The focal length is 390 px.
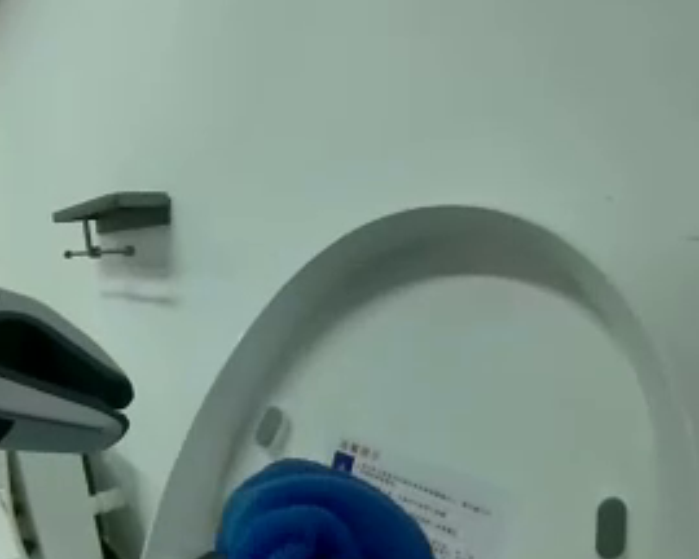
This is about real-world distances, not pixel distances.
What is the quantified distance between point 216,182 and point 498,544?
518 mm

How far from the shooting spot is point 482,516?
25.2 centimetres

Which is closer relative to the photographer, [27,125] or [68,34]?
[68,34]

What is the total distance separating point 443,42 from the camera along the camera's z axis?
13.92 inches

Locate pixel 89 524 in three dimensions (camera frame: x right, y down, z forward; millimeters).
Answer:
(-517, 485, 573)

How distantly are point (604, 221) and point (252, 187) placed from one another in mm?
374

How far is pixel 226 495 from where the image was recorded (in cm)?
33.3

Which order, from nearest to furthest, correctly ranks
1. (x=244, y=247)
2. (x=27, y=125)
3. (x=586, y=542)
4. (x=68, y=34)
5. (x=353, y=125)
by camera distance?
1. (x=586, y=542)
2. (x=353, y=125)
3. (x=244, y=247)
4. (x=68, y=34)
5. (x=27, y=125)

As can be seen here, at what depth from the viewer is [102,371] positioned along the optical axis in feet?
0.609

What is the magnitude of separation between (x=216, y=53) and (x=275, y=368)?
456mm

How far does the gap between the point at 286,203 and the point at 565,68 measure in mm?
304

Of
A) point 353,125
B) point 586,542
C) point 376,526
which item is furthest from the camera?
point 353,125

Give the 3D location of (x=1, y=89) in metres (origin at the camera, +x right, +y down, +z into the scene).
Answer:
(-1.461, -0.950, 1.292)

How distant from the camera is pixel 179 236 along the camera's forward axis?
57.2 centimetres

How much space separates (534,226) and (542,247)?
0.65 inches

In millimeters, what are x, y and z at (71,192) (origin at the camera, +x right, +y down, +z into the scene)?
(-664, -245, 821)

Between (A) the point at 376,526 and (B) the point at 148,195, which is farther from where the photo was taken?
(B) the point at 148,195

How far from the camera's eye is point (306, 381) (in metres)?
0.333

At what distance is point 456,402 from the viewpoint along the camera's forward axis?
11.09 inches

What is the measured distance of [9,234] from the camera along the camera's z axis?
4.104 ft

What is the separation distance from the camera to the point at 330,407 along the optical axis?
0.320m

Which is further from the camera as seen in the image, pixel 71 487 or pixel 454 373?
pixel 71 487

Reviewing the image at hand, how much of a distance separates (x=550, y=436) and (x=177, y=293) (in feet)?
1.762
